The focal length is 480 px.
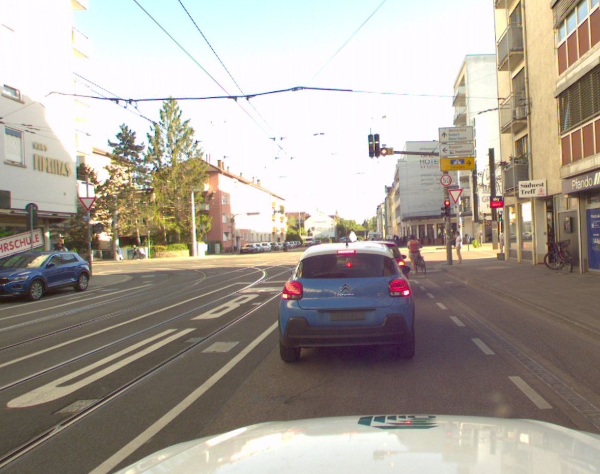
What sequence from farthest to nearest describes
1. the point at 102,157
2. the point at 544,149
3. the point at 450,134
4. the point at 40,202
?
the point at 102,157 > the point at 40,202 > the point at 450,134 > the point at 544,149

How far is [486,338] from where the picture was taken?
672 centimetres

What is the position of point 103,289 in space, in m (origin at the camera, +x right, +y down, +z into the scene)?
(-7.01, 1.93, 19.56)

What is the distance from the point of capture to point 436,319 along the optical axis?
8.48 m

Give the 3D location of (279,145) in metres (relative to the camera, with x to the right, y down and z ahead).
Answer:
(-0.64, -3.66, 19.82)

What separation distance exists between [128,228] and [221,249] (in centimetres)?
1440

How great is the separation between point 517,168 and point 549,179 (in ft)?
6.80

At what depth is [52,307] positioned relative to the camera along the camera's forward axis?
1437cm

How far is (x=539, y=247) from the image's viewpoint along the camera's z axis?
17325 mm

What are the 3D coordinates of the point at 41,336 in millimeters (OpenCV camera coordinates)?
(-4360, 1725, 9398)

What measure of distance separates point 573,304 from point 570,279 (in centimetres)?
422

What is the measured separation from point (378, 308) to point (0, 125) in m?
21.6

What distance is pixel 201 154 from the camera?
64.6 m

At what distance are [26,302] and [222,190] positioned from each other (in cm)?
5839

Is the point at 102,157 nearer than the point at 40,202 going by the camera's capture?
No

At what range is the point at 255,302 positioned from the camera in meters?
12.1

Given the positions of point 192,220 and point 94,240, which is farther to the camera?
point 94,240

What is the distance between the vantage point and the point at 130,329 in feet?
30.8

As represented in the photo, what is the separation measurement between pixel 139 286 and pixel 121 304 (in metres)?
6.33

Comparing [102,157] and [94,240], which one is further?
[102,157]

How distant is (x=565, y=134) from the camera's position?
1296cm

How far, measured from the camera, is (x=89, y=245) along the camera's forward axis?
219 ft

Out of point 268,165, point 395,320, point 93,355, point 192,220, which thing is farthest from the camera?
point 192,220
